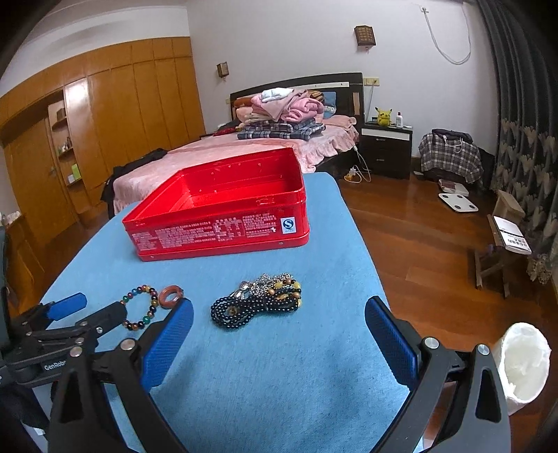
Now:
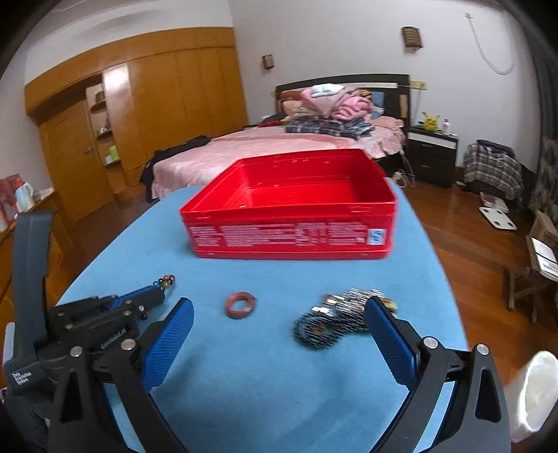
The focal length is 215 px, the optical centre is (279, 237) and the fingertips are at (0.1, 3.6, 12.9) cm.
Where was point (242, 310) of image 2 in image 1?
[171, 301]
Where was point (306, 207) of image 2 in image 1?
[220, 205]
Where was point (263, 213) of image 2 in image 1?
[185, 214]
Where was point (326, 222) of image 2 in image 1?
[239, 217]
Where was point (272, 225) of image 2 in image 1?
[193, 224]
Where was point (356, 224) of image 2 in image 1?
[266, 215]
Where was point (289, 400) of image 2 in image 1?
[207, 376]
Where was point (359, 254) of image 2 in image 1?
[276, 243]
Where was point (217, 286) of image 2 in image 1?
[154, 283]
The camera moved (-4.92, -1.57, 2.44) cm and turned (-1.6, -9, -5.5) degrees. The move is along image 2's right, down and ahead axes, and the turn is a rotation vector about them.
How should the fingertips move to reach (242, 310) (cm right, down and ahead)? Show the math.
Same point in image 1: (171, 301)
Lens distortion: too large to triangulate
Depth by eye ≈ 18.7 cm
Right of the camera ≈ -3.4 cm
Down from the camera ≈ 6.6 cm
Offset = (right, down, depth) - fingertips = (-3.4, 6.6, 18.7) - (0.1, 3.6, 12.9) = (-3.5, 3.0, 5.8) cm
Between the fingers? no
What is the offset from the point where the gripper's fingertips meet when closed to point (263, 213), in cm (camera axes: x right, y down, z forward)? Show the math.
Same point in image 1: (185, 214)
Lens distortion: too large to triangulate
Depth by eye ≈ 20.7 cm
Right of the camera = (x - centre x) * depth / focal length = (263 - 279) * 20.7 / 215 = -1.5 cm
Down from the camera = (y - centre y) * depth / focal length = (213 - 237) * 20.7 / 215 = -2.3 cm
Offset = (right, down, depth) - fingertips = (-1.5, -2.3, 20.7) - (0.1, 3.6, 12.9) = (-1.6, -5.9, 7.8) cm
Between the fingers? no
